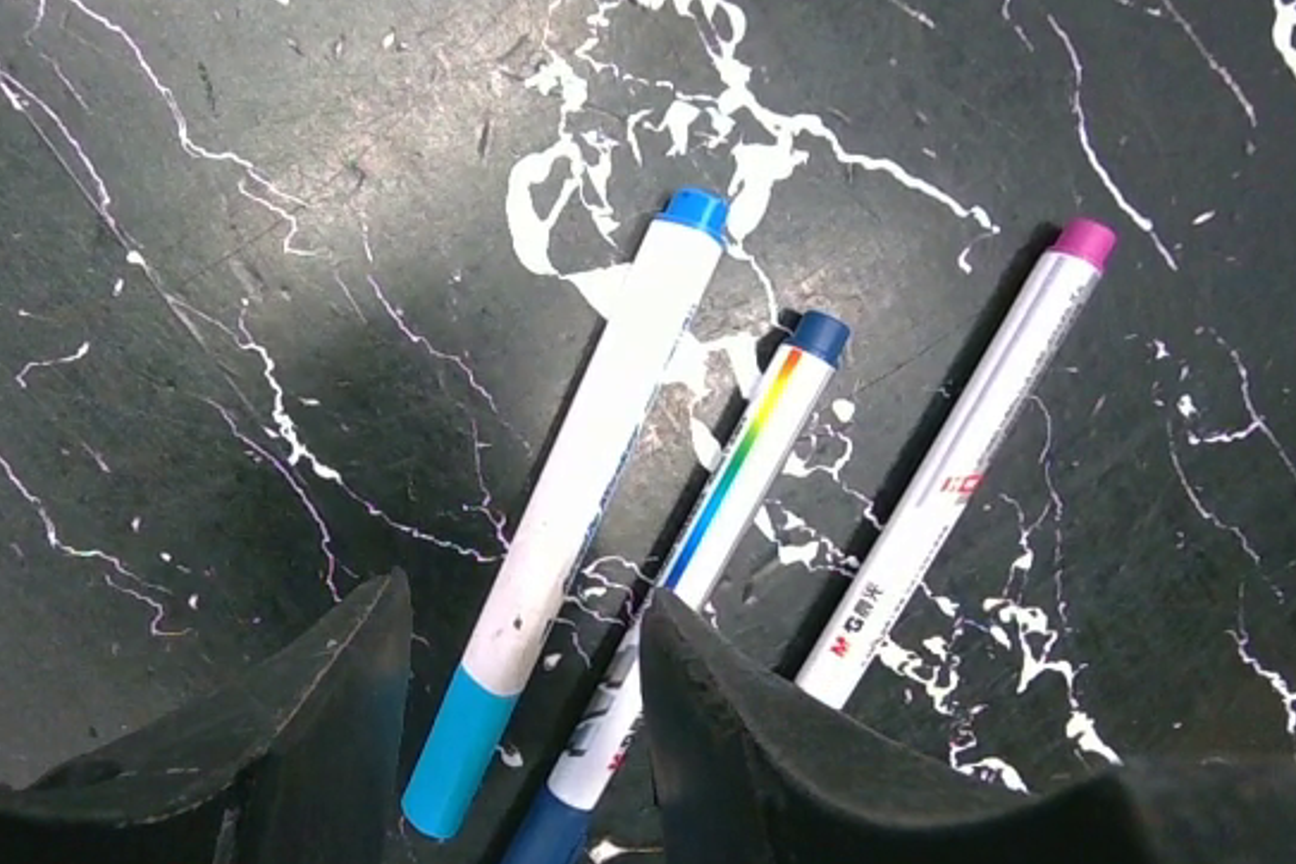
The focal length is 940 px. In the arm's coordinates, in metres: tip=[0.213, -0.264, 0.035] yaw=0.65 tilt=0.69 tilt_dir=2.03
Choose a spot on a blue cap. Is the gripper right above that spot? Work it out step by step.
Blue cap: pixel (695, 206)
Going straight down, the gripper lands at: (508, 577)
Gap right in the image ≈ 0.031 m
Gap up in the image ≈ 0.062 m
Image right, in the arm's axes = (cos(yaw), sin(yaw)) = (cos(0.65), sin(0.65)) = (0.796, 0.605)
Image up, in the arm's axes = (-sin(yaw), cos(yaw)) = (-0.605, 0.796)
Move = gap right × image right + gap up × image up = 0.031 × (0.796, 0.605) + 0.062 × (-0.605, 0.796) = (-0.013, 0.068) m
Target = tip + move = (0.213, -0.264) + (-0.013, 0.068) = (0.200, -0.196) m
Length of the move = √((-0.013)² + 0.068²) = 0.069 m
Lined up (within 0.02 m)? 0.069 ≥ 0.02, so no
